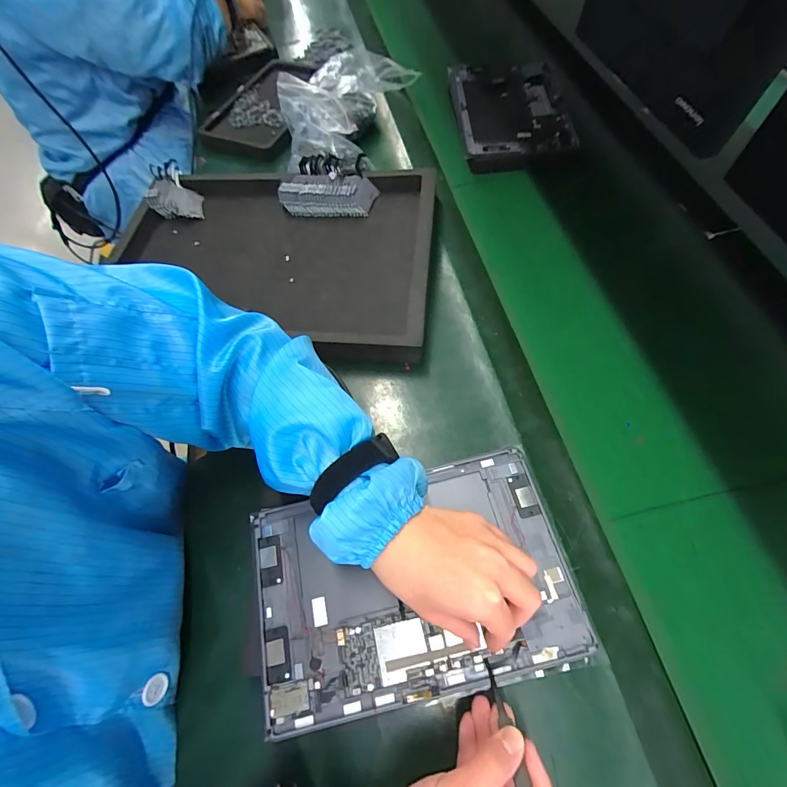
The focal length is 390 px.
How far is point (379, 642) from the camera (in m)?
0.317
